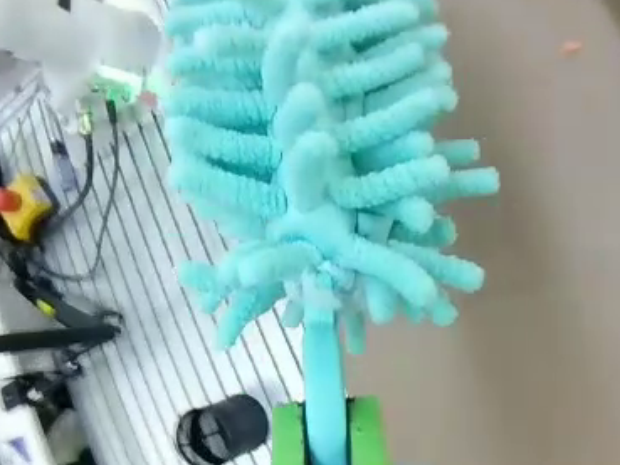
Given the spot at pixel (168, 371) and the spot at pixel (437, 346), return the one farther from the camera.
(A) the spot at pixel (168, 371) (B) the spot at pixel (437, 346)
A
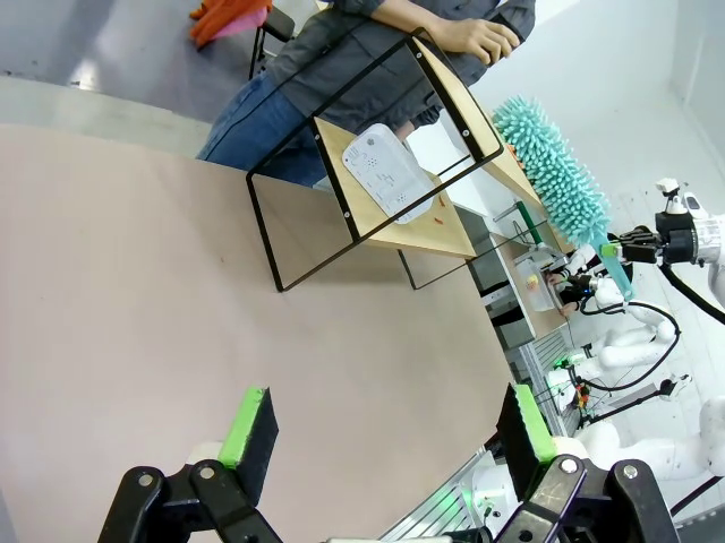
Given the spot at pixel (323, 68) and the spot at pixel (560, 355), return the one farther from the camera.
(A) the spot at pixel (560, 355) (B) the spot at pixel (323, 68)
A
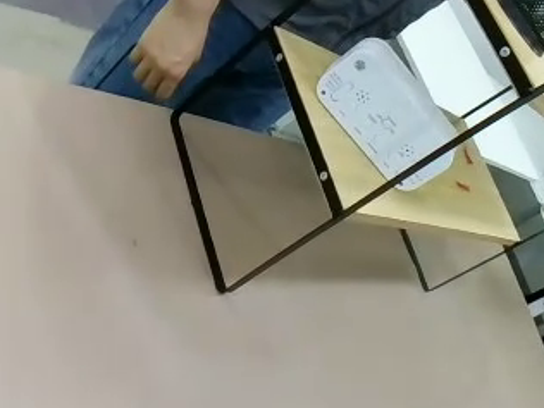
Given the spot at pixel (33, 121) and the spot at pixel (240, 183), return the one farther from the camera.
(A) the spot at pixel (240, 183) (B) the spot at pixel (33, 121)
A
